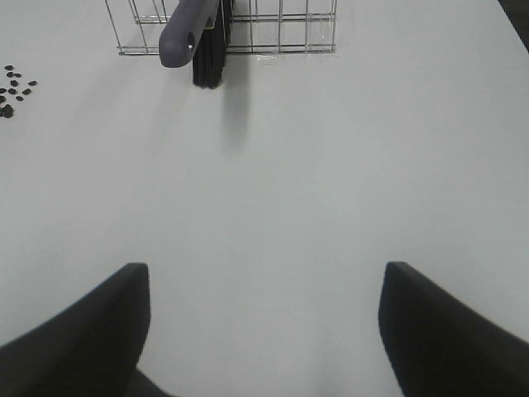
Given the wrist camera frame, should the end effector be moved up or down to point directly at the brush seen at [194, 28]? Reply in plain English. Going by the hand-eye camera, the hand must shift toward the brush seen at [194, 28] up.
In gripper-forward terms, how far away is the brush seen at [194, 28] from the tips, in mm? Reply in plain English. The along-axis distance from the fingertips to the brush seen at [194, 28] works out to 300 mm.
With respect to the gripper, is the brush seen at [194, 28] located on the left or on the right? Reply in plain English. The lateral correction needed for the brush seen at [194, 28] is to the left.
